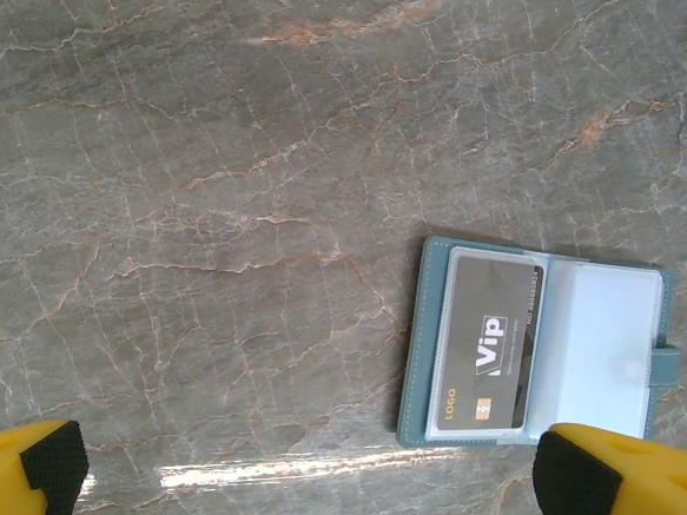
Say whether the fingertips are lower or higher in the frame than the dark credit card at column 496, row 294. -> The fingertips are lower in the frame.
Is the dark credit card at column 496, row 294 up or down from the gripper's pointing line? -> It's down in the gripper's frame.
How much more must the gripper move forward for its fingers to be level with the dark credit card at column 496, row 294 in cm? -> That'd be 13.5 centimeters.
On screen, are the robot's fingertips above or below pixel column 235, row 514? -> In the picture, the robot's fingertips are above pixel column 235, row 514.
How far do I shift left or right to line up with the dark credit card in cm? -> Probably 9.3 centimeters to the right.
